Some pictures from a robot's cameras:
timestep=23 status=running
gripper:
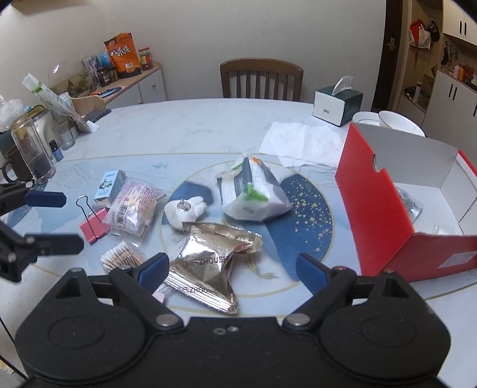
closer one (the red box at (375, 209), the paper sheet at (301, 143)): red box
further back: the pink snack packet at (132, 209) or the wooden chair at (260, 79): wooden chair
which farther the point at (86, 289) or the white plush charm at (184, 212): white plush charm at (184, 212)
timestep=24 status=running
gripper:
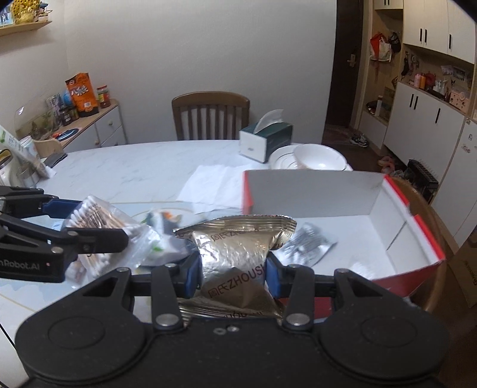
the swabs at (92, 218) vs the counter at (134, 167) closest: swabs
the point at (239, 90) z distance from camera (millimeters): 1159
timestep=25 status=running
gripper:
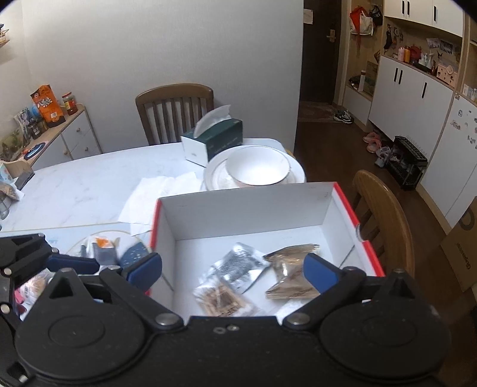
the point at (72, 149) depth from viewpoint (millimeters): 947
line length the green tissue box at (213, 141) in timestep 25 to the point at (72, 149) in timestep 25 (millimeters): 951
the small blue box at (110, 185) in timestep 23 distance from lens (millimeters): 322
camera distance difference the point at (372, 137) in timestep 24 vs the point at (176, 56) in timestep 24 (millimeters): 1353
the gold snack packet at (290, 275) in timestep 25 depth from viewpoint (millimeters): 291
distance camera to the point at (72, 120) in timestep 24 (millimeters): 947
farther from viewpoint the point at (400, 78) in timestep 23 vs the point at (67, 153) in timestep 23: point at (400, 78) in timestep 23
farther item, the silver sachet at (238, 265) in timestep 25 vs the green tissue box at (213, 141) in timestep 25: green tissue box
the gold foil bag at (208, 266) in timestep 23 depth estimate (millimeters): 217
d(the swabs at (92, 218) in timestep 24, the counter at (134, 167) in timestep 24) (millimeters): 450
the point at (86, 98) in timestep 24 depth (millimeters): 927
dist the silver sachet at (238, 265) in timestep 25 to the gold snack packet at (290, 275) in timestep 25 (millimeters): 85
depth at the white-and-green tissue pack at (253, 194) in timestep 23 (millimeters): 271
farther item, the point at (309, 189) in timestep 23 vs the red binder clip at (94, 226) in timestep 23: point at (309, 189) in timestep 23
